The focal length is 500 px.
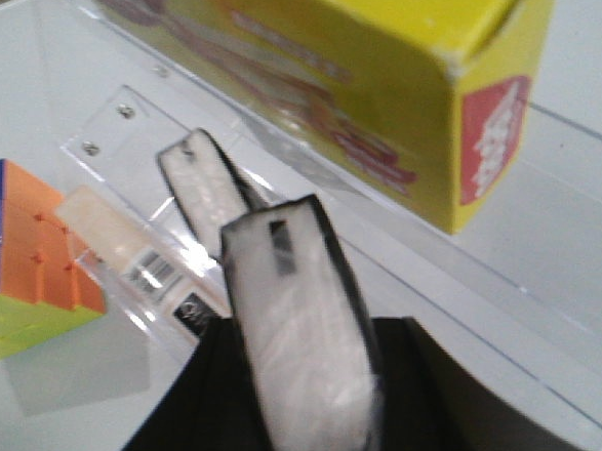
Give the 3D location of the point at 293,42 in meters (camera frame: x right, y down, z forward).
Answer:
(-0.002, -0.046, 0.126)

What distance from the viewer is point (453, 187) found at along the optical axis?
13.7 cm

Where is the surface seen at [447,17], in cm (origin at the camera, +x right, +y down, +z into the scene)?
(2.7, -3.8, 9.3)

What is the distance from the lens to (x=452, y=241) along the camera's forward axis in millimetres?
321

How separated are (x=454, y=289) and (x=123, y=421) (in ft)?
0.73

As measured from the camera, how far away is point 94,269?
1.167ft

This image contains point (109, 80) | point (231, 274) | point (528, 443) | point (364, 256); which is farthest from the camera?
point (109, 80)

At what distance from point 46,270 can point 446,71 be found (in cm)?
28.9

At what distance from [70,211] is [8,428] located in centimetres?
16.6

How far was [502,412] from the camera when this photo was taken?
3.20 inches

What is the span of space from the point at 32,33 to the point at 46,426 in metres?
0.36

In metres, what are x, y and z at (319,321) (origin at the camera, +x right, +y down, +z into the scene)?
(0.003, 0.017, 0.087)

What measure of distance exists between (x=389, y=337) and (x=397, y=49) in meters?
0.06

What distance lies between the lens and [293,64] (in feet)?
0.45

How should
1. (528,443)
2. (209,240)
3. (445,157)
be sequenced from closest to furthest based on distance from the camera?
(528,443)
(445,157)
(209,240)

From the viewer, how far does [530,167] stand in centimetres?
32.9

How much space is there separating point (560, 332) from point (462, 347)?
2.14 inches

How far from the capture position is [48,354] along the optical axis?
13.93 inches

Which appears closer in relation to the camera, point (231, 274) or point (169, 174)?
point (231, 274)

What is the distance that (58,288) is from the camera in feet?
1.04

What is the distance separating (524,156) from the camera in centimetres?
33.3

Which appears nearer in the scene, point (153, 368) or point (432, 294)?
point (432, 294)
